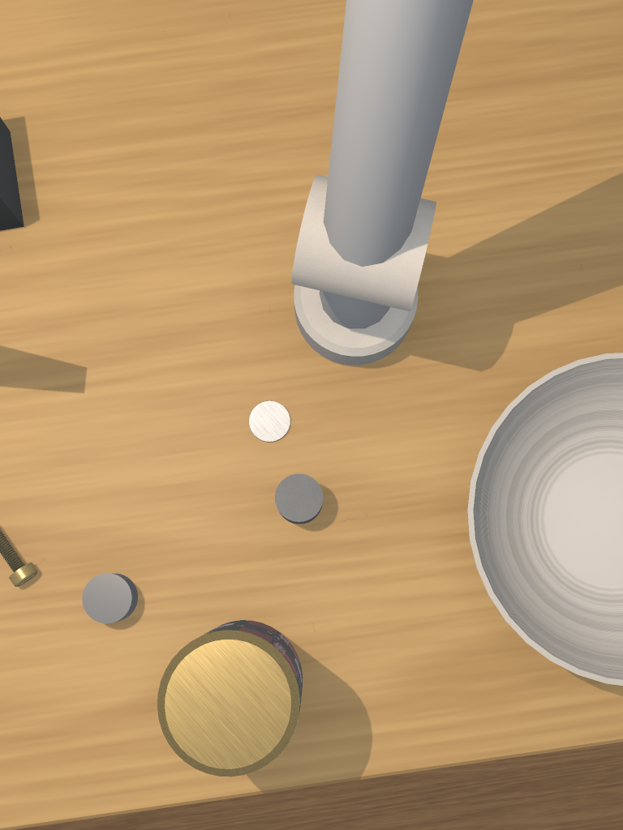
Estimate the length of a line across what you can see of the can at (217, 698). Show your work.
True size ≈ 6.6 cm
Endpoints: (157, 698), (300, 698)
Size in pixels = 300 - 157 = 143 px
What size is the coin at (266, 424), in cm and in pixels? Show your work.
True size ≈ 2.4 cm
Endpoints: (255, 435), (284, 407)
Size in pixels = sqrt((284 - 255)^2 + (435 - 407)^2) = 40 px
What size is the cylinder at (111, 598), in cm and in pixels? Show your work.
True size ≈ 3.0 cm
Endpoints: (82, 598), (137, 598)
Size in pixels = 137 - 82 = 55 px
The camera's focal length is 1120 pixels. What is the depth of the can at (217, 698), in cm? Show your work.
Distance = focal length * true size / size in pixels = 1120 * 6.6 / 143 = 51.7 cm
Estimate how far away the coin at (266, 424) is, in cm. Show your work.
Distance = focal length * true size / size in pixels = 1120 * 2.4 / 40 = 67.2 cm
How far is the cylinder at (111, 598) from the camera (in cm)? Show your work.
Distance = focal length * true size / size in pixels = 1120 * 3.0 / 55 = 61.1 cm
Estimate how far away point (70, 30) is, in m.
0.687
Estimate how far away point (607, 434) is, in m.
0.644
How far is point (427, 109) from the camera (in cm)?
39.6
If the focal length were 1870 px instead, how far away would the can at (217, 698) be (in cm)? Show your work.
Distance = focal length * true size / size in pixels = 1870 * 6.6 / 143 = 86.3 cm
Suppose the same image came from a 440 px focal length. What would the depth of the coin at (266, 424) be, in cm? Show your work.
Distance = focal length * true size / size in pixels = 440 * 2.4 / 40 = 26.4 cm
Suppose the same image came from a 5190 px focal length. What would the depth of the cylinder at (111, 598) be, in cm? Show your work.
Distance = focal length * true size / size in pixels = 5190 * 3.0 / 55 = 283.1 cm
